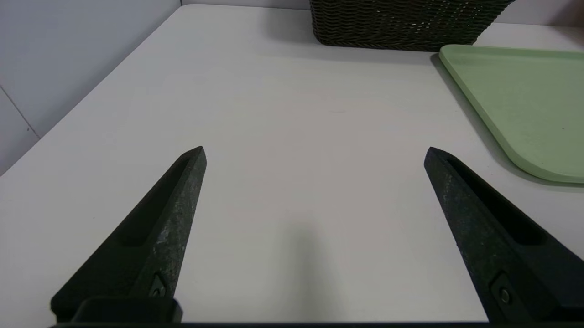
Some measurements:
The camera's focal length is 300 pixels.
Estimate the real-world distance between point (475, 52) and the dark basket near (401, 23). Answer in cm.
Estimated: 11.5 centimeters.
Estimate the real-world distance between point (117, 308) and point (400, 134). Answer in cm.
Estimated: 27.5 centimeters.
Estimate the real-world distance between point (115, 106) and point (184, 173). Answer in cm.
Estimated: 26.4 centimeters.
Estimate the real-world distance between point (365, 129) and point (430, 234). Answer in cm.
Estimated: 11.9 centimeters.
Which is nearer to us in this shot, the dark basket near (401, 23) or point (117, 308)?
Closer: point (117, 308)
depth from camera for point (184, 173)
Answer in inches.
Approximately 4.0 inches.
